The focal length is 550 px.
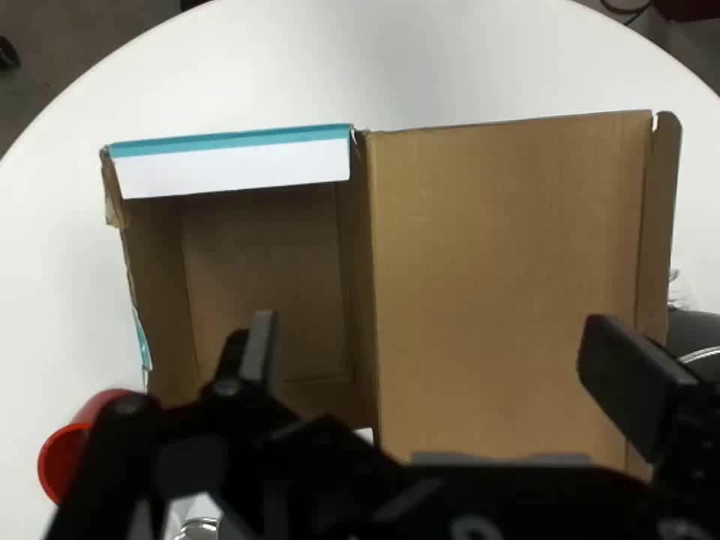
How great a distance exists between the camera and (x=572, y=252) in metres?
0.328

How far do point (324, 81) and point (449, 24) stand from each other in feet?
0.382

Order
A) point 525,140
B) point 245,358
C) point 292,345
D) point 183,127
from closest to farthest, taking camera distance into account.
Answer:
1. point 245,358
2. point 525,140
3. point 183,127
4. point 292,345

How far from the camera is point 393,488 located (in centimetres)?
8.3

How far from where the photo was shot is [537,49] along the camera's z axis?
493 millimetres

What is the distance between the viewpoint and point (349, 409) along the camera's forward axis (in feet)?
1.441

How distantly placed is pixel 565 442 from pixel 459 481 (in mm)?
295

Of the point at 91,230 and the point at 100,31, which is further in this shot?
the point at 100,31

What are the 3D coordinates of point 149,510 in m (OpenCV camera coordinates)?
(-0.033, 0.037, 0.083)

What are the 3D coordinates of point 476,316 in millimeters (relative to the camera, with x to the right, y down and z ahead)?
(70, 28, 335)

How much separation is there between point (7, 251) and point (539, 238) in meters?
0.455

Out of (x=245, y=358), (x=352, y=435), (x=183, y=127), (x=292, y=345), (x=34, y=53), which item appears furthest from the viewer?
(x=34, y=53)

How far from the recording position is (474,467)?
99 mm

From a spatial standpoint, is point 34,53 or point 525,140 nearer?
point 525,140

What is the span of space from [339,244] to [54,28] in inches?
39.08

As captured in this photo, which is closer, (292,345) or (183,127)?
(183,127)

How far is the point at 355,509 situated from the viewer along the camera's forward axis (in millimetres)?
79

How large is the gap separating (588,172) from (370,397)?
0.661 feet

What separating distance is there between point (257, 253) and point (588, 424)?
0.301 meters

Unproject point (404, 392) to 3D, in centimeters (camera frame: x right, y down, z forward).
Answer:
(2.8, 7.7, 34.8)

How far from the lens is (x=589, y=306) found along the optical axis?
335 millimetres

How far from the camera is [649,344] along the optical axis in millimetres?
143

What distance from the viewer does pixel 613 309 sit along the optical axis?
0.334m
